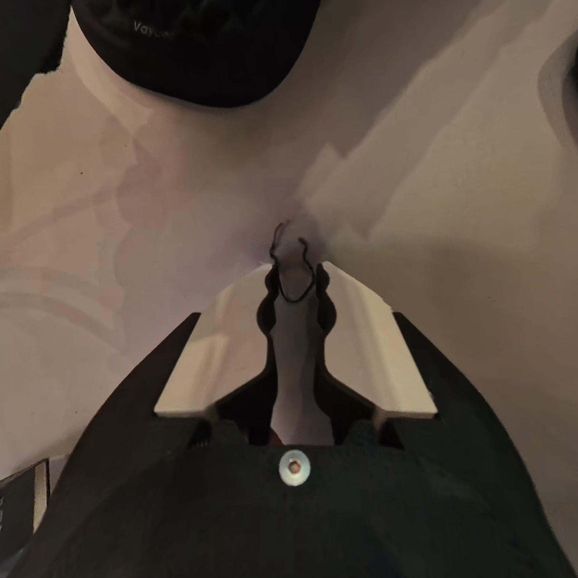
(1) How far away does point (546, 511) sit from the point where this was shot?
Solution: 14.0 centimetres
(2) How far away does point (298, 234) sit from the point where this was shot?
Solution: 14.6 centimetres
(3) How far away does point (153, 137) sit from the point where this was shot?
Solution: 15.2 centimetres
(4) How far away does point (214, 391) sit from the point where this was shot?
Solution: 6.7 centimetres
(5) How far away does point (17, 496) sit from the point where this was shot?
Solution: 14.2 centimetres
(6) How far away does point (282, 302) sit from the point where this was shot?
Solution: 15.1 centimetres
